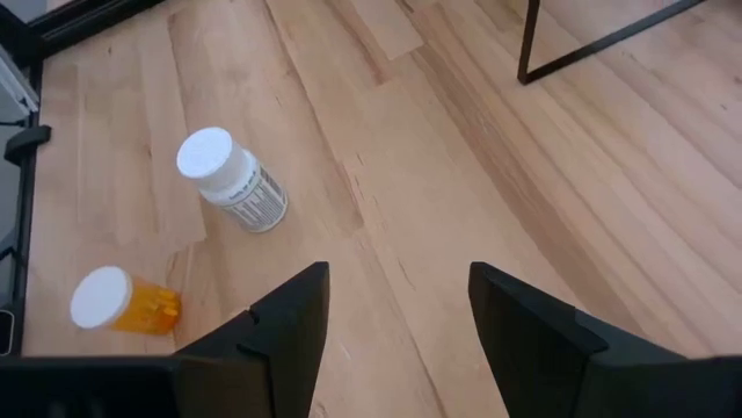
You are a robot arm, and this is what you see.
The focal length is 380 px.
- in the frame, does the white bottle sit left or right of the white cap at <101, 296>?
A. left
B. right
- B
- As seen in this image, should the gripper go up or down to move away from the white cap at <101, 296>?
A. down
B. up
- B
